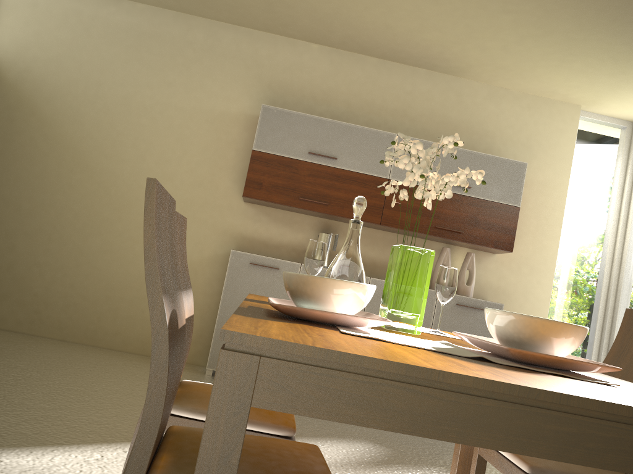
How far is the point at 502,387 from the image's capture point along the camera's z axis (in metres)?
0.82

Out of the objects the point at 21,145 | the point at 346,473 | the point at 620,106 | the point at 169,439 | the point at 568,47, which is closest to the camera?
the point at 169,439

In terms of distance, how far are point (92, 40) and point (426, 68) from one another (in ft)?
9.71

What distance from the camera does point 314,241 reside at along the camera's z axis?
1.92 meters

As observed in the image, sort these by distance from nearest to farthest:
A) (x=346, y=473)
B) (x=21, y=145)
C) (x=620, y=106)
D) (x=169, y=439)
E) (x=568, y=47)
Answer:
(x=169, y=439)
(x=346, y=473)
(x=568, y=47)
(x=21, y=145)
(x=620, y=106)

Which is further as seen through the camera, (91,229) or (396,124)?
(396,124)

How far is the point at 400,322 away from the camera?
5.19 ft

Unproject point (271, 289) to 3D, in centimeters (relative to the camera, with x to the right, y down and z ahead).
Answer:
(-37, 42, 442)

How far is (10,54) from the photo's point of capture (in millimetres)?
4688

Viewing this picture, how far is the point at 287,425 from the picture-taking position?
1550mm

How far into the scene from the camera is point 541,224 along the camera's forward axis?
5029mm

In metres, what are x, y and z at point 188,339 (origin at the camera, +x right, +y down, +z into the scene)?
(-0.42, 0.34, 1.82)

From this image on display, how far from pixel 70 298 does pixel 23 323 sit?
418 mm

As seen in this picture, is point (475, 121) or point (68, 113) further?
point (475, 121)

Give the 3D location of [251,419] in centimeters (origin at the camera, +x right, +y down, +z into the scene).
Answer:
(-18, 51, 154)

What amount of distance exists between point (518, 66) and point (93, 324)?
418cm

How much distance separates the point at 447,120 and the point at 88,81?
3185mm

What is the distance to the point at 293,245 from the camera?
4.80 metres

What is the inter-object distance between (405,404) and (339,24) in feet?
13.7

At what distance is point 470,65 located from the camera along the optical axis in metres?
4.76

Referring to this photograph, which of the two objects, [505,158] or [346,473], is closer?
[346,473]

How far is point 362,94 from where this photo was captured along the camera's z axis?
4952 millimetres

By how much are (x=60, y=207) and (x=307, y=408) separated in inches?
175
